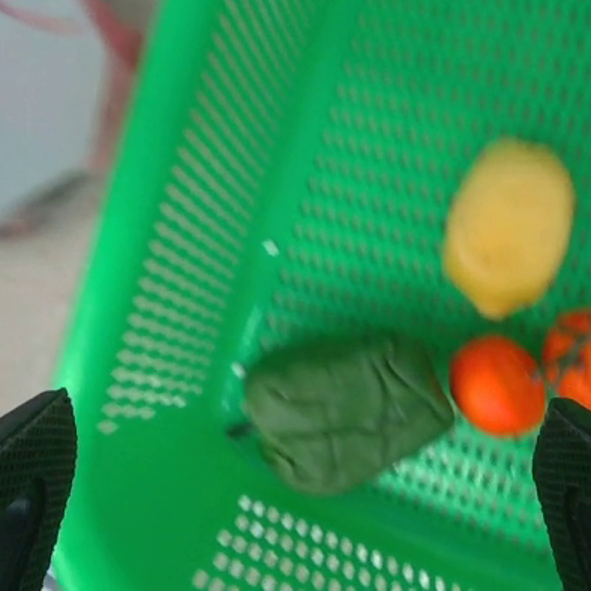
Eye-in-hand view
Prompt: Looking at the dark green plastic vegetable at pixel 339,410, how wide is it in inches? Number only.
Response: 2.8

